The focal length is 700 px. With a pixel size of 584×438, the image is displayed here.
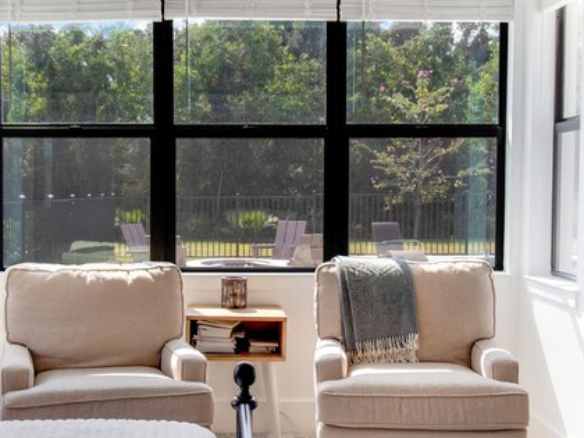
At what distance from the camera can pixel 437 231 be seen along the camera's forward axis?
3.86 m

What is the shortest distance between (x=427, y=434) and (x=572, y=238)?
1369 millimetres

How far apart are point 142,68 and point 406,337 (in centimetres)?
193

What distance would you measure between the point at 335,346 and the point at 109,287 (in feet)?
3.56

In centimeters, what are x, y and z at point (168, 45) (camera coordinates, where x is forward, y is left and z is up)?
(366, 66, 93)

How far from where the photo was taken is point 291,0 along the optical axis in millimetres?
3619

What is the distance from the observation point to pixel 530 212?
371 centimetres

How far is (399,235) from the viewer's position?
12.6 ft

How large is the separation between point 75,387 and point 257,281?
1257 mm

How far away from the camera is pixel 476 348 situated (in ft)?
10.6

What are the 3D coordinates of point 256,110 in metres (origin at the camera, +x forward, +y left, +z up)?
(3.73, 0.19, 0.58)

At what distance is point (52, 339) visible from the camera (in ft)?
10.2

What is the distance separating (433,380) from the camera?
2.85 m

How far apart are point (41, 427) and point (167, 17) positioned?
234cm

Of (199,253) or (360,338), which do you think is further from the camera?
(199,253)

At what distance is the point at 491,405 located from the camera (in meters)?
2.73

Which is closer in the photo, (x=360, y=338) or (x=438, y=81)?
(x=360, y=338)

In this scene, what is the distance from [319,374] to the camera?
2.93 meters

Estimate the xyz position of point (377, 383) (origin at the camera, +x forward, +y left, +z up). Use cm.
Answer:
(279, -33, -64)

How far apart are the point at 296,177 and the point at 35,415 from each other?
1.81 metres
